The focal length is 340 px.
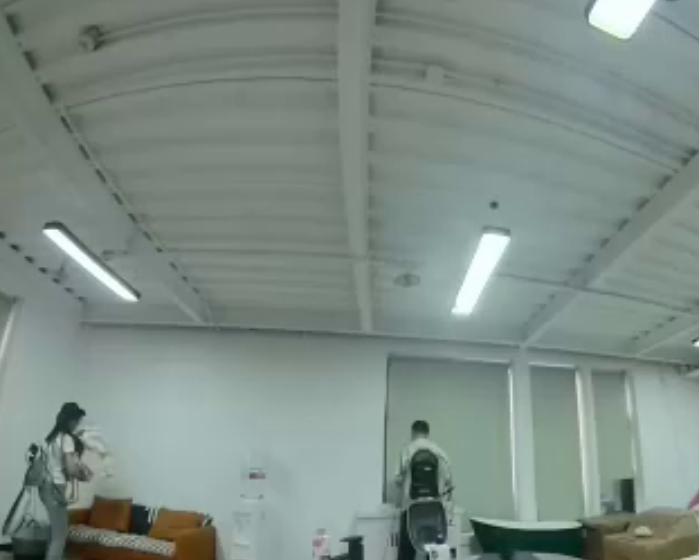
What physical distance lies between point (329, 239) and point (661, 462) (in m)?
4.815

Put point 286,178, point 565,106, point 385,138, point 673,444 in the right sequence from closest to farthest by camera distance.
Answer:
point 565,106 → point 385,138 → point 286,178 → point 673,444

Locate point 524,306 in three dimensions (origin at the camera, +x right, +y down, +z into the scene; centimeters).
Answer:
(178.8, 22.0, 323.8)

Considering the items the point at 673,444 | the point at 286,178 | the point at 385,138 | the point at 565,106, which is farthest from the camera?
the point at 673,444

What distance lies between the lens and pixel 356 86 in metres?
1.527

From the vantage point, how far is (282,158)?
221.3 centimetres

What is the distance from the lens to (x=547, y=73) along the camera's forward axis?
1366 millimetres

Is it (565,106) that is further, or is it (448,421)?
(448,421)

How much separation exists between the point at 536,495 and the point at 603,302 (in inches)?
93.64

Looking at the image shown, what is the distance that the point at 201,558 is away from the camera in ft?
9.054

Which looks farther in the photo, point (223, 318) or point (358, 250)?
point (223, 318)

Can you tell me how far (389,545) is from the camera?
2508mm

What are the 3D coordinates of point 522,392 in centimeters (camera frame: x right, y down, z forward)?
(199.2, 129.7, 349.7)

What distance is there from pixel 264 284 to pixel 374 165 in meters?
1.945

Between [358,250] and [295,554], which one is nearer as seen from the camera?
[358,250]

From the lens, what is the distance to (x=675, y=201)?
4.778 ft

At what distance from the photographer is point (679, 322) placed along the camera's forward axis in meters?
2.591

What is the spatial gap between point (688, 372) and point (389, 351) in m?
4.448

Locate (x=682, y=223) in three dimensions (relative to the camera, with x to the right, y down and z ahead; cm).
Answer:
(226.7, -59.4, 171.4)

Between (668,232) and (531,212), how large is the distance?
1113 millimetres

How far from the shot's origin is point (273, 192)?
2.484 meters

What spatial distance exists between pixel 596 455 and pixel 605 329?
1.640 metres

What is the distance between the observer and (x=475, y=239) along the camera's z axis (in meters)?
2.530
